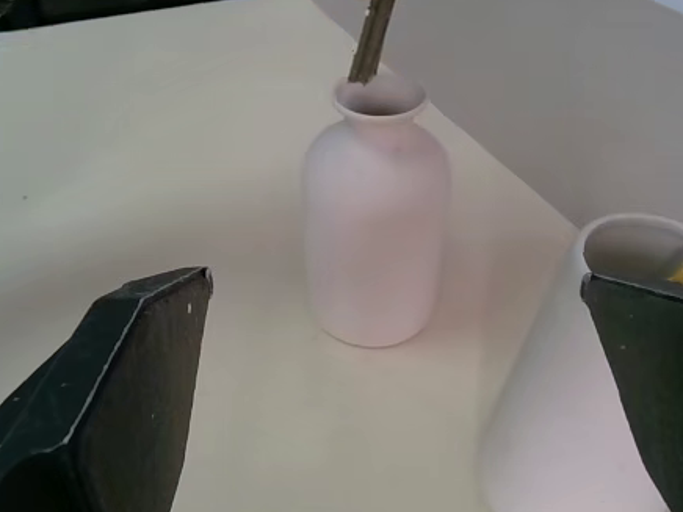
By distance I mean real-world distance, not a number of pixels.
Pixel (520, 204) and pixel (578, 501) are 25.1 cm apart.
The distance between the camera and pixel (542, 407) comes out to 22.9 cm.
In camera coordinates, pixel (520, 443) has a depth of 24.6 cm.
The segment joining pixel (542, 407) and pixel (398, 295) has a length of 10.4 cm.
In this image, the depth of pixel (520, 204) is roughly 44.1 cm.
